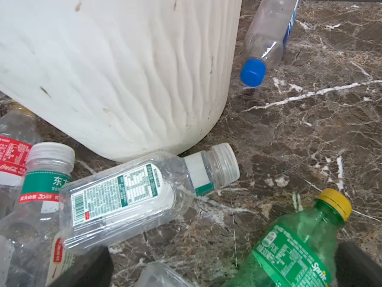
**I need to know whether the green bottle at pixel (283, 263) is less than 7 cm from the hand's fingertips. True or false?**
false

